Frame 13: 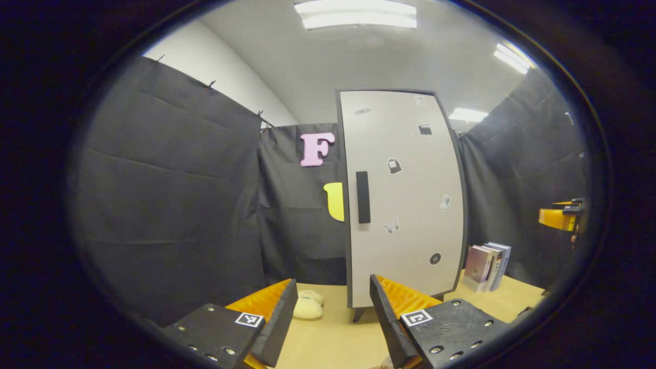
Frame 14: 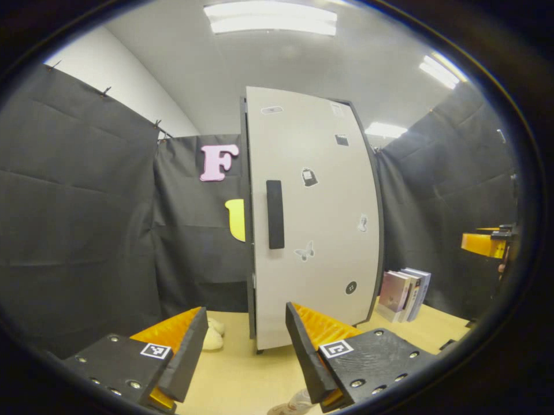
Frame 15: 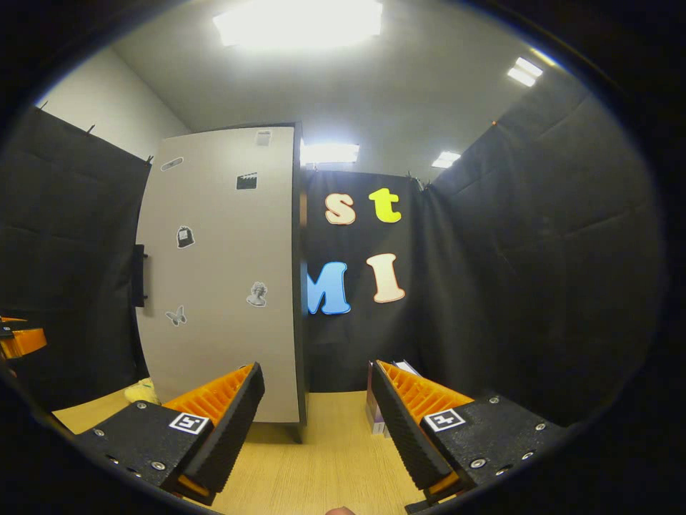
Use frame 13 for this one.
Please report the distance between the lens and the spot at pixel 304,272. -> 3.6 ft
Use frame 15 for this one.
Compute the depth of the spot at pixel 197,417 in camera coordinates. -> 0.2 ft
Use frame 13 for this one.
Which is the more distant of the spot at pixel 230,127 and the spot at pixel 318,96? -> the spot at pixel 318,96
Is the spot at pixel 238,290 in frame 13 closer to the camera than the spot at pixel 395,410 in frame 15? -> nope
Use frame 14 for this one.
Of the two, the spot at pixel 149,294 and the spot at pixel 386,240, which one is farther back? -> the spot at pixel 386,240
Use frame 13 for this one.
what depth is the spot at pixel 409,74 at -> 6.1 ft
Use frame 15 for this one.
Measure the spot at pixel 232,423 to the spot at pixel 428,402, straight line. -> 0.3 ft
